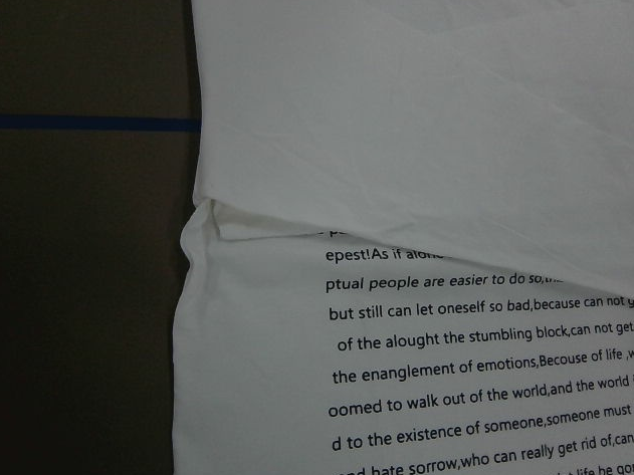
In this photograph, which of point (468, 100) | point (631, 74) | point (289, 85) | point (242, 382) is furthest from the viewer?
point (631, 74)

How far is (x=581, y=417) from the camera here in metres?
0.37

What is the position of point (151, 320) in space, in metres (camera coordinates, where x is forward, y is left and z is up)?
(0.312, 0.111, -0.056)

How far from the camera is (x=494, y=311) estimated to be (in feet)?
1.20

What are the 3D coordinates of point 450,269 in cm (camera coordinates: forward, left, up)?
(36.4, -10.4, -2.5)

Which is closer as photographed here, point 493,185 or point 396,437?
point 396,437

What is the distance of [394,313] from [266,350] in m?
0.10

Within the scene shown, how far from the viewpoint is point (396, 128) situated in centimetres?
37.8

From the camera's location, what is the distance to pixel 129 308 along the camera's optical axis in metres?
0.31

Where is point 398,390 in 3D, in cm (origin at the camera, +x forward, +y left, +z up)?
(33.9, -5.9, -11.1)

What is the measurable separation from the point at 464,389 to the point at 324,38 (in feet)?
0.97

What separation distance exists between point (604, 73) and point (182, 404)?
18.20 inches

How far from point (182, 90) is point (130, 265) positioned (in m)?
0.13

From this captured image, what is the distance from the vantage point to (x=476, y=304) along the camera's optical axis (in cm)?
36.4

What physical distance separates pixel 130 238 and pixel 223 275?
6.8cm

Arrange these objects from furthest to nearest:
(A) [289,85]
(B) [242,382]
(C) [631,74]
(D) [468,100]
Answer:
(C) [631,74] → (D) [468,100] → (A) [289,85] → (B) [242,382]

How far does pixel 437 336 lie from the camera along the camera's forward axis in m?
0.35

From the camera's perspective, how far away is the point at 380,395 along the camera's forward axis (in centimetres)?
33.5

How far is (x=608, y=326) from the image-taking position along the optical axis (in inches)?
15.24

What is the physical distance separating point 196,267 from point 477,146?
24.8 centimetres

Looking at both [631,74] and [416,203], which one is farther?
[631,74]

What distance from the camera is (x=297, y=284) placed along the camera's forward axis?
0.34 m

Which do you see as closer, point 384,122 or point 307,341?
point 307,341
